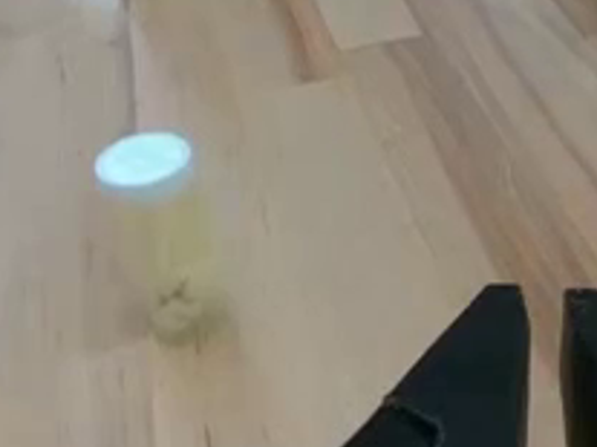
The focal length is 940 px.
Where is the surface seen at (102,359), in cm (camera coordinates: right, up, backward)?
(-5.9, -4.1, -30.7)

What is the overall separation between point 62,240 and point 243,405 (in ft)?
0.367

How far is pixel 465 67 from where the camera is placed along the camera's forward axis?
42.0cm

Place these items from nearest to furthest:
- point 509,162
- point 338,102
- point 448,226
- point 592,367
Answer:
point 592,367 → point 448,226 → point 509,162 → point 338,102

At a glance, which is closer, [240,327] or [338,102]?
[240,327]

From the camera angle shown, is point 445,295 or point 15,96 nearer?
point 445,295

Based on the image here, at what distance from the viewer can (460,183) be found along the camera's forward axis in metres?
0.353

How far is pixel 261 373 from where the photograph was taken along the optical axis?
0.292 metres

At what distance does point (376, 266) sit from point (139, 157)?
0.090m

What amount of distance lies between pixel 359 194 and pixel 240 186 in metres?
0.047

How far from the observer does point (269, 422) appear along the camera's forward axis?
0.907ft

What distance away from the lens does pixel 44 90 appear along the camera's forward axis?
1.485 feet

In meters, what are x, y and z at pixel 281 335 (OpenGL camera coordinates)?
(-0.004, -0.035, -0.304)

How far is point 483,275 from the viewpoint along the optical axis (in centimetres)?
31.1

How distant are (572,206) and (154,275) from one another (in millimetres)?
149

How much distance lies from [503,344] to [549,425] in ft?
0.615

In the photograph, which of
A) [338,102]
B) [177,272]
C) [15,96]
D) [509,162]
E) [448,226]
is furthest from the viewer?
[15,96]

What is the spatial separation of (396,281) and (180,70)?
0.614 feet

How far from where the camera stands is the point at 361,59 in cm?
43.9

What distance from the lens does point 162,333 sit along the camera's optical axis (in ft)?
1.016

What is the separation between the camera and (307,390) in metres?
0.284

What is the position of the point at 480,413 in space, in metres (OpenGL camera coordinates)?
(0.014, -0.015, -0.072)
